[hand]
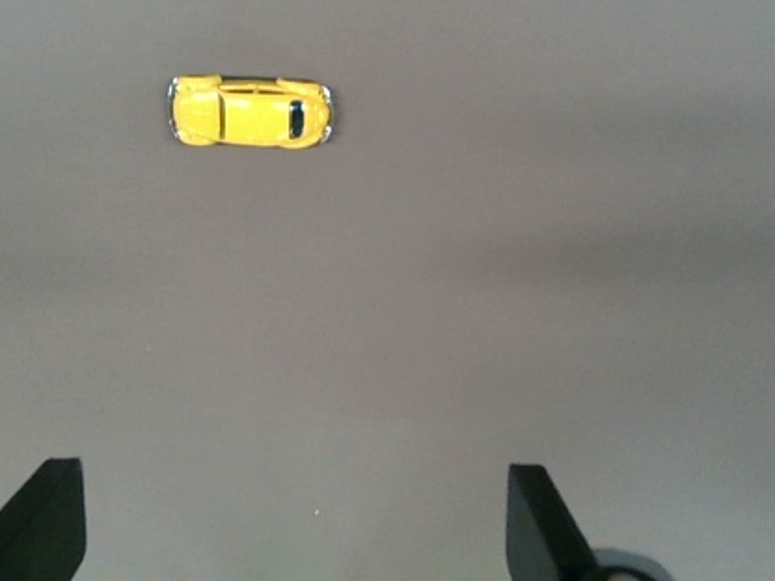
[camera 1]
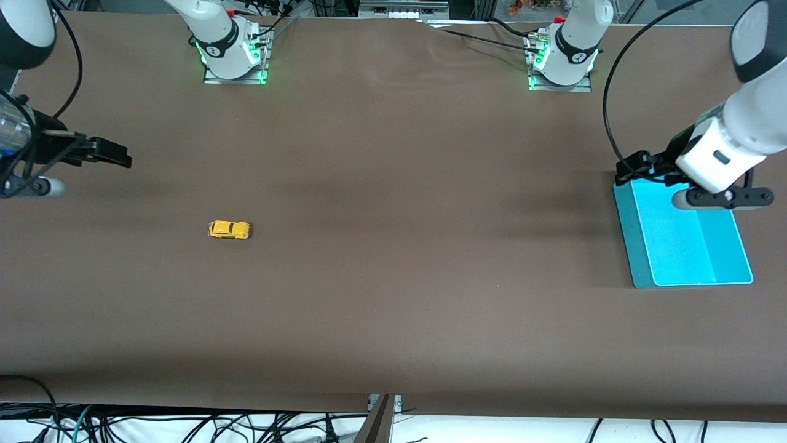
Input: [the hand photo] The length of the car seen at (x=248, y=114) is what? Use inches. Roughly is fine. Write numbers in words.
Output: four inches
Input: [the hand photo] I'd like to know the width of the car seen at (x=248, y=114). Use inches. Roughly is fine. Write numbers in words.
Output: two inches
